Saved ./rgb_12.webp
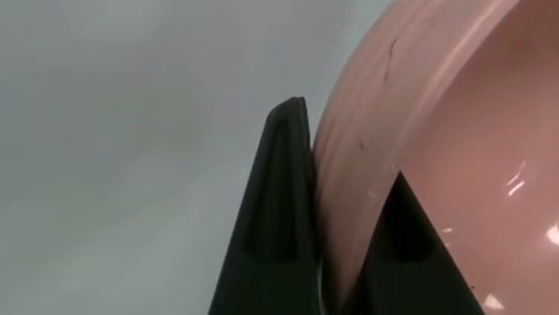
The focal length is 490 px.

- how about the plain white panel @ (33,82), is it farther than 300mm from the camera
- No.
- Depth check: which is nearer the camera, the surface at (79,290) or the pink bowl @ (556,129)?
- The pink bowl @ (556,129), by the look of it.
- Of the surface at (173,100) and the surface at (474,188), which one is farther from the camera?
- I think the surface at (173,100).
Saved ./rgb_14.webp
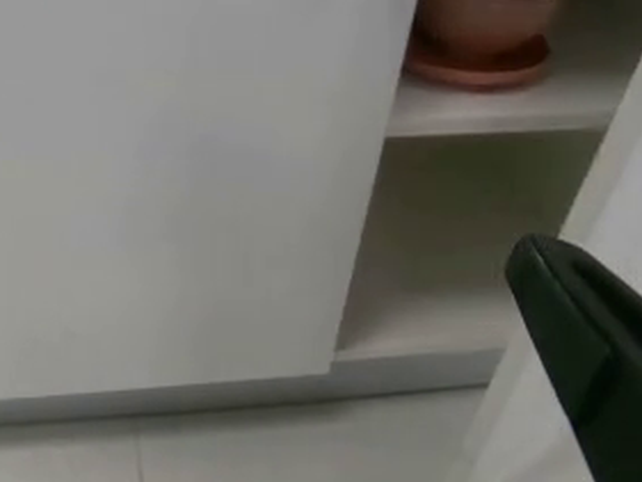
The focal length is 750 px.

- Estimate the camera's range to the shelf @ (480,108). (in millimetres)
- About 704mm.
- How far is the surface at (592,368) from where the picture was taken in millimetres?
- The depth is 113mm.
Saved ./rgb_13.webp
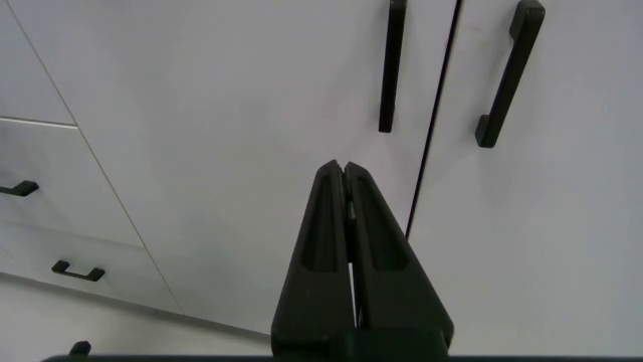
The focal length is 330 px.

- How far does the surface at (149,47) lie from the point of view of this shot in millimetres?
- 276mm from the camera.
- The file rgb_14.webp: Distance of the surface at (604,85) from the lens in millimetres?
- That's 773mm.
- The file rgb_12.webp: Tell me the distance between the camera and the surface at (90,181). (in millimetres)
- The surface at (90,181) sits about 186mm away.
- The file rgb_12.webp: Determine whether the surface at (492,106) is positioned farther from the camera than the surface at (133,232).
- No.
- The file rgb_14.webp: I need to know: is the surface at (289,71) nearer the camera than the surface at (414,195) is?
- Yes.
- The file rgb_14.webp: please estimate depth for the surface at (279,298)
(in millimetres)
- The camera is 723mm from the surface at (279,298).
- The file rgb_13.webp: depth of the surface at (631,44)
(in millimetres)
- About 200mm from the camera.
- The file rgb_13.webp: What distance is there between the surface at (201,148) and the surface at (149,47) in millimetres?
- Roughly 104mm in a straight line.
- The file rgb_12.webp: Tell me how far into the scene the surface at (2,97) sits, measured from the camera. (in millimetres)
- Depth: 141mm.
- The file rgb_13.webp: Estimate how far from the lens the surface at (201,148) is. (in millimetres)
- Close to 340mm.
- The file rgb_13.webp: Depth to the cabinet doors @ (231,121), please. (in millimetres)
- Maybe 310mm.
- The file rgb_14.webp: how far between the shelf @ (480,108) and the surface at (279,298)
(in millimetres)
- My estimate is 243mm.
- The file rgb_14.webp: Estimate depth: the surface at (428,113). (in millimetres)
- Close to 688mm.
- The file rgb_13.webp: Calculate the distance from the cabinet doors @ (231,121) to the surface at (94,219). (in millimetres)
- The distance is about 323mm.
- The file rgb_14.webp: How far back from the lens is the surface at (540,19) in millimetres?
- The camera is 744mm from the surface at (540,19).
